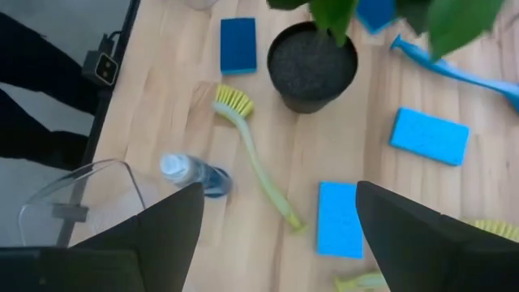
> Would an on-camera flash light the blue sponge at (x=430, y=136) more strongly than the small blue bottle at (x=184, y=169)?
no
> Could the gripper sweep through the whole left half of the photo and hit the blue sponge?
no
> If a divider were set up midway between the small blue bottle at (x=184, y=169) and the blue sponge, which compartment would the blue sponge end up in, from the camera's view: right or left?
right
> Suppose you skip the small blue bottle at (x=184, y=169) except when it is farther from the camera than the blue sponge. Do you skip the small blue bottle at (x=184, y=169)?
yes
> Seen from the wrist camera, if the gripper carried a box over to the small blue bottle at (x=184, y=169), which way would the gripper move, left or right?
left
